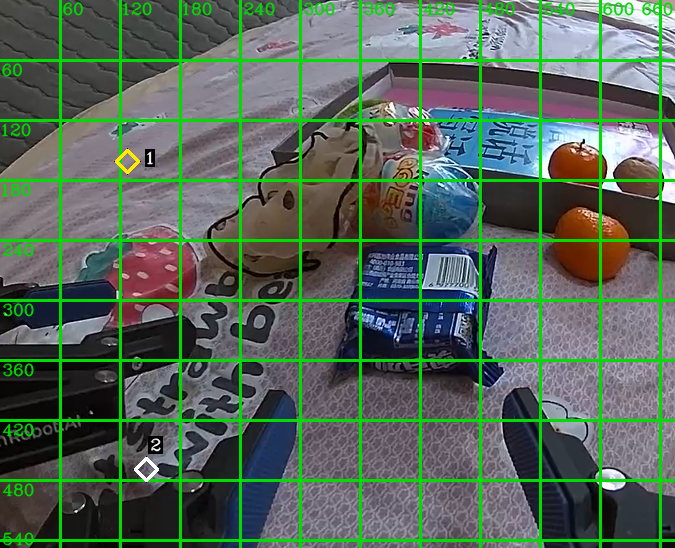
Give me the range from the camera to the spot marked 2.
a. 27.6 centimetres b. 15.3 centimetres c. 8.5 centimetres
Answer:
b. 15.3 centimetres
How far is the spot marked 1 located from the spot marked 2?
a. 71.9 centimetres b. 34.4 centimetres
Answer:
b. 34.4 centimetres
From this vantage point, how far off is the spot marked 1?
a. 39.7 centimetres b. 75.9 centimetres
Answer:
a. 39.7 centimetres
